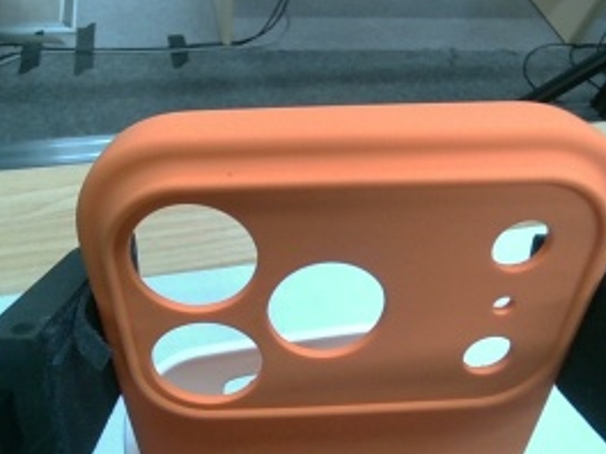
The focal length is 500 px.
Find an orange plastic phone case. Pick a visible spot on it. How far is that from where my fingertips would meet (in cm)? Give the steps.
Where the fingertips would meet: at (324, 265), depth ~ 11.2 cm
Orange plastic phone case: at (370, 436), depth ~ 8.9 cm
Ahead = object depth - fingertip depth = 8.9 - 11.2 = -2.3 cm
Right of the fingertips ~ 0.6 cm
Down from the fingertips ~ 3.0 cm
Straight-line distance = sqrt(ahead**2 + right**2 + down**2) = sqrt((-2.3)**2 + 0.6**2 + 3.0**2) = 3.8 cm
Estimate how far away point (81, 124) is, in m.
1.281
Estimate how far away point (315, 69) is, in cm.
147.6
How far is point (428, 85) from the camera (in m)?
1.476
